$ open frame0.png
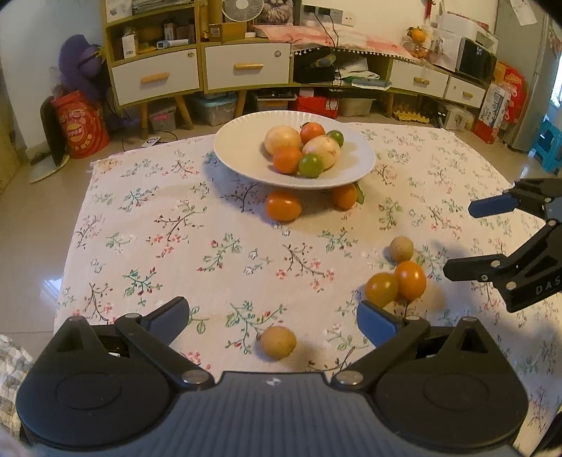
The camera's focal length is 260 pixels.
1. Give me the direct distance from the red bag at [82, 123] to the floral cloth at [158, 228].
42.9 inches.
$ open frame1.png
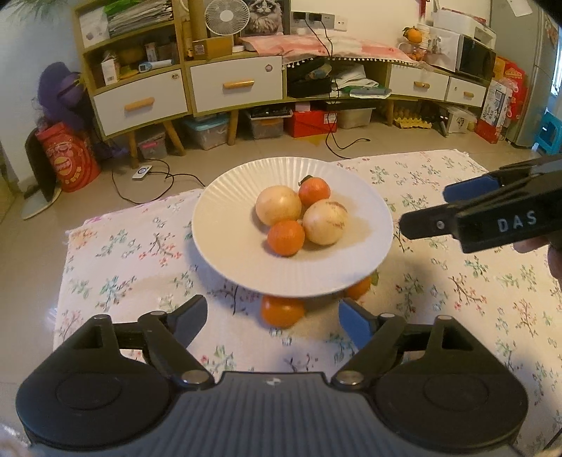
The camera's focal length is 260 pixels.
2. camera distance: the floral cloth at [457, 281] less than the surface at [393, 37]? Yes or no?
Yes.
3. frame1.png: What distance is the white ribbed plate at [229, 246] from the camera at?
10.0 inches.
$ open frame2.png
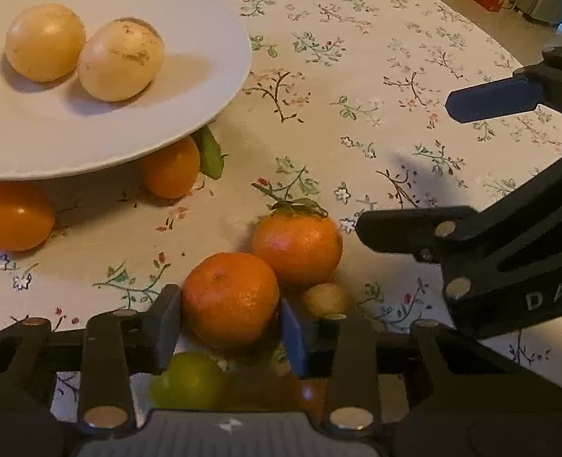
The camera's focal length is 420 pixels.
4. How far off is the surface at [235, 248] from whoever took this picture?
7.4 inches.
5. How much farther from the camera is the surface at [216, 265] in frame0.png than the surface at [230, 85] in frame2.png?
1.8 inches.
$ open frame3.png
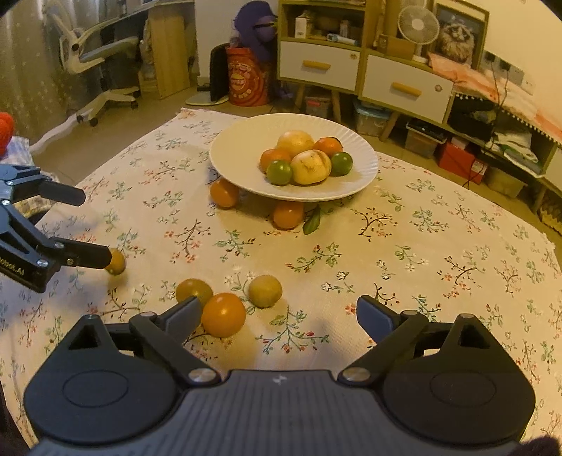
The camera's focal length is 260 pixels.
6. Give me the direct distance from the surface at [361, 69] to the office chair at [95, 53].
60.4 inches.
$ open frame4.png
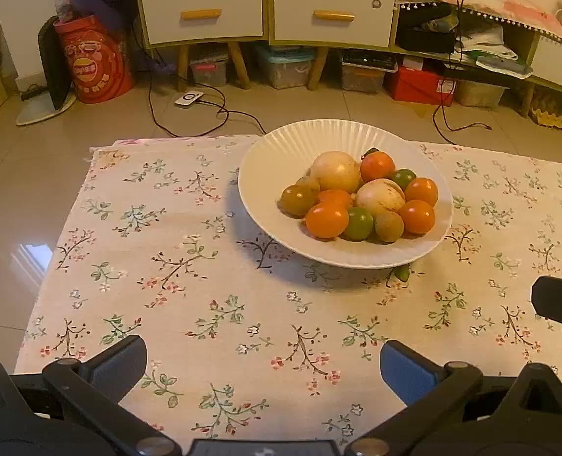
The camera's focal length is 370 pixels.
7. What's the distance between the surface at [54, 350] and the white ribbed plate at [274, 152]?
11.4 inches.
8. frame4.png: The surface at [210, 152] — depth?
16.9 inches.
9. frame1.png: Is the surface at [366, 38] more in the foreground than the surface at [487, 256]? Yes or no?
No.
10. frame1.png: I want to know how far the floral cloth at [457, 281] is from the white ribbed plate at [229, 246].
10.0 inches.
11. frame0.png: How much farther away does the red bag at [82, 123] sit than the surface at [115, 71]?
4.9 inches.
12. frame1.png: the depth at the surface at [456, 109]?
46.4 inches.
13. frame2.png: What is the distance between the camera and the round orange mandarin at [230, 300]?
5.4 inches.
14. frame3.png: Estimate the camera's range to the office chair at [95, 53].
38.6 inches.
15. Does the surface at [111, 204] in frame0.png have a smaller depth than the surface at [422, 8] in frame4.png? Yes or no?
Yes.
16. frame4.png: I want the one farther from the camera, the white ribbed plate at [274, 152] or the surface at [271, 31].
The surface at [271, 31].
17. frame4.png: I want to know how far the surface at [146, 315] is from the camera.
11.2 inches.
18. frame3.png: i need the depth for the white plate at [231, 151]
12.6 inches.
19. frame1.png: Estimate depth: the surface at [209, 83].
33.0 inches.
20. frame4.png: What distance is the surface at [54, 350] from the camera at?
10.0 inches.
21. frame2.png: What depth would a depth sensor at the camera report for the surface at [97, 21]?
9.3 inches.
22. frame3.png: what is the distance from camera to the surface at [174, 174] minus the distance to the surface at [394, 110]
-23.8 inches.
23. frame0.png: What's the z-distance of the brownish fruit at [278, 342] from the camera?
6.8 inches.
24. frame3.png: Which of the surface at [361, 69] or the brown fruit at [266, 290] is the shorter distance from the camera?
The brown fruit at [266, 290].
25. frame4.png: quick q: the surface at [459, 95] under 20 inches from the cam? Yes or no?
No.
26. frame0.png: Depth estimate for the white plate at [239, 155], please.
12.6 inches.
